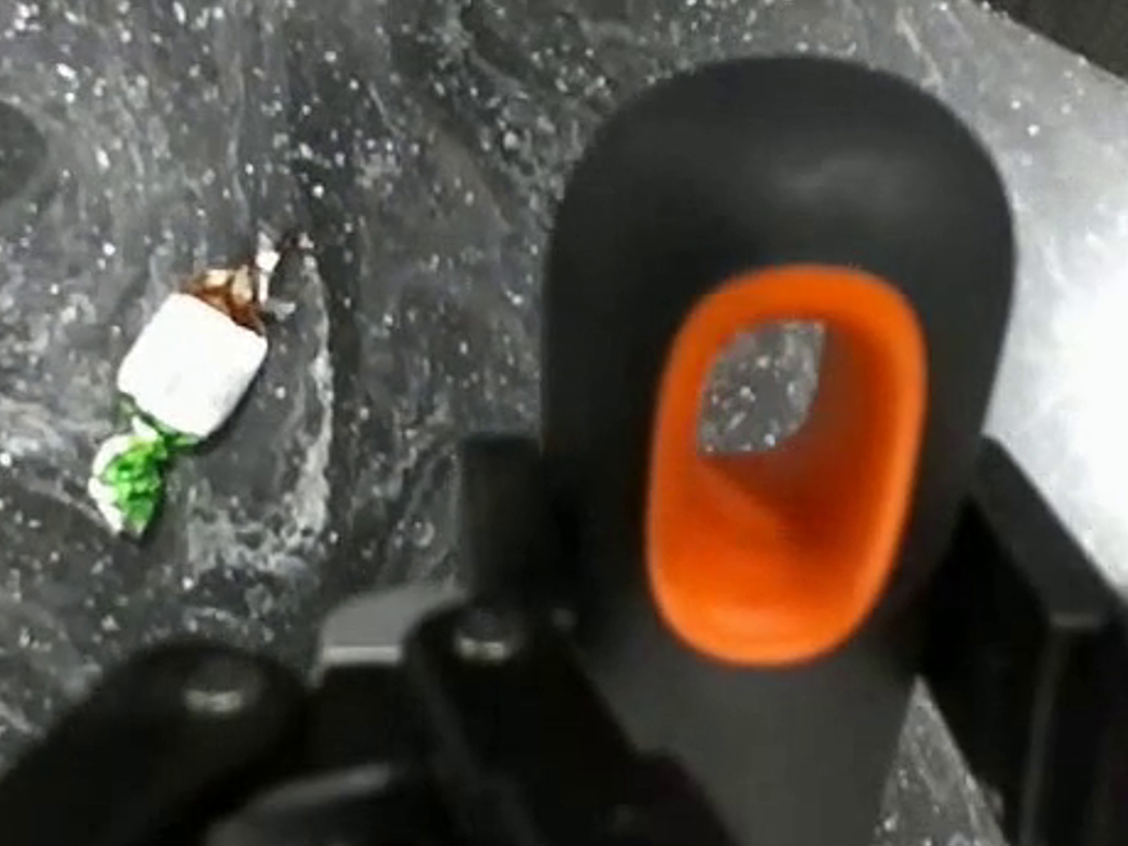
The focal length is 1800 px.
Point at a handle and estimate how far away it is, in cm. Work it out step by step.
Pixel: (781, 185)
Edges: (544, 430), (952, 524)
Size in pixels = √((952 - 544)² + (524 - 430)²) = 419 px
True size ≈ 3.5 cm
Distance from the camera = focal length · true size / size in pixels = 1800 · 3.5 / 419 = 15.0 cm
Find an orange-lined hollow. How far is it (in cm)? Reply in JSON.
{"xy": [768, 521], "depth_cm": 15.7}
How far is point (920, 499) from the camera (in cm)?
14.9
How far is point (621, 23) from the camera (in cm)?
33.4
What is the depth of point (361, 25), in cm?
33.8
